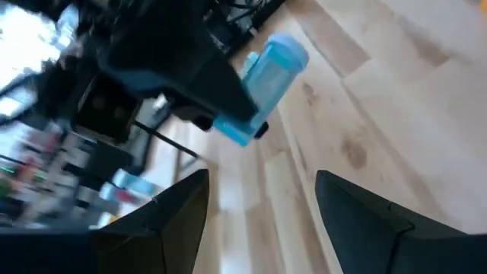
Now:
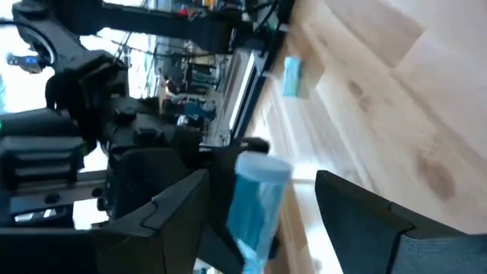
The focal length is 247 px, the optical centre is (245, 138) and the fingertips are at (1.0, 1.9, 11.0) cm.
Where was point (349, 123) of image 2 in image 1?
[294, 113]
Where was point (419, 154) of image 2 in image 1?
[346, 137]
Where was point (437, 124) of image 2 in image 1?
[366, 119]
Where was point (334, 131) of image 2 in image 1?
[278, 121]
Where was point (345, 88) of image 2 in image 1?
[299, 87]
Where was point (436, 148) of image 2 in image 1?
[361, 133]
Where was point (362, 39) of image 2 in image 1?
[324, 55]
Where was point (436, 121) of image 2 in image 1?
[365, 117]
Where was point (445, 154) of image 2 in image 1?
[366, 138]
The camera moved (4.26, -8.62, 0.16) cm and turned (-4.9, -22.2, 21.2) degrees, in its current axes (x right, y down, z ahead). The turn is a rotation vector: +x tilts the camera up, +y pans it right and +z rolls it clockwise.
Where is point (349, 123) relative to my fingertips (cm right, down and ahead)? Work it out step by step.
In image 1: (294, 113)
Lens distortion: small
Corrected for the turn = (294, 113) rotated by (4.9, 22.2, -21.2) degrees = (387, 47)
Disparity in y = 47 - 123 = -76 px
Pixels from centre = 47 - 138 = -91 px
Depth = (focal length * move down - pixels from centre * move ahead) / disparity = (247 * (-8.62) - (-91) * 0.16) / (-76) = (-2129.14 - (-14.56)) / (-76) = -2114.58 / (-76) = 27.8 cm
Right of the camera: about 11.9 cm
Down from the camera: about -1.7 cm
From the fingertips = (right, down, depth) - fingertips = (11.9, -1.7, 27.8) - (1.0, 1.9, 11.0) = (10.9, -3.6, 16.8) cm
Between the fingers? no
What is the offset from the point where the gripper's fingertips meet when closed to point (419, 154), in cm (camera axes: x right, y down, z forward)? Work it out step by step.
In image 1: (346, 137)
Lens distortion: small
Corrected for the turn = (346, 137) rotated by (4.9, 22.2, -21.2) degrees = (472, 44)
Disparity in y = 44 - 154 = -110 px
Pixels from centre = 44 - 138 = -94 px
Depth = (focal length * move down - pixels from centre * move ahead) / disparity = (247 * (-8.62) - (-94) * 0.16) / (-110) = (-2129.14 - (-15.04)) / (-110) = -2114.1 / (-110) = 19.2 cm
Right of the camera: about 13.7 cm
Down from the camera: about 1.3 cm
From the fingertips = (right, down, depth) - fingertips = (13.7, 1.3, 19.2) - (1.0, 1.9, 11.0) = (12.7, -0.6, 8.2) cm
Between the fingers? no
